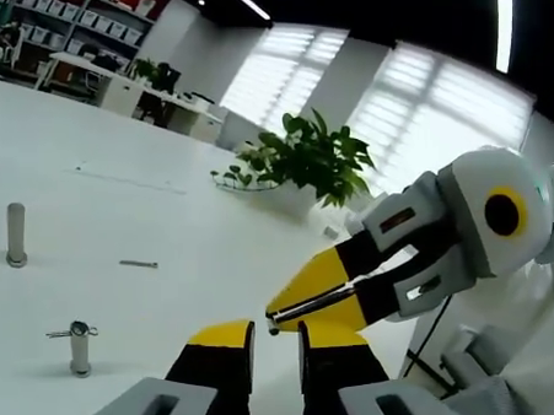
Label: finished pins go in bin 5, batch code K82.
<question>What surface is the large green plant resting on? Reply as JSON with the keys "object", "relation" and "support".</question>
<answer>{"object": "large green plant", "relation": "on", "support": "white table"}</answer>
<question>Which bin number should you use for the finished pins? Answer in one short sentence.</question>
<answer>The finished pins go in bin 5.</answer>
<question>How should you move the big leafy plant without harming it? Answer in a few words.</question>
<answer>Hold its pot, not the leaves.</answer>
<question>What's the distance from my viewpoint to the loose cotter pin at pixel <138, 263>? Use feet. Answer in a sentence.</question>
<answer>In camera coordinates, the loose cotter pin at pixel <138, 263> has a depth of 1.0ft.</answer>
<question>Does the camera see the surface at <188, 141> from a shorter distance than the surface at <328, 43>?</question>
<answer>Yes</answer>
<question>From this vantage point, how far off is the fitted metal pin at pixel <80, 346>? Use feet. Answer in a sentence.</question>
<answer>The fitted metal pin at pixel <80, 346> has a depth from the camera of 0.4ft.</answer>
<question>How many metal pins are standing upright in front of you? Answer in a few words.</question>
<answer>Two upright pins.</answer>
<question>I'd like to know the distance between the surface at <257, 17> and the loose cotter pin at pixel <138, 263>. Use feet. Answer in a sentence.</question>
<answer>The surface at <257, 17> and the loose cotter pin at pixel <138, 263> are 16.7ft apart.</answer>
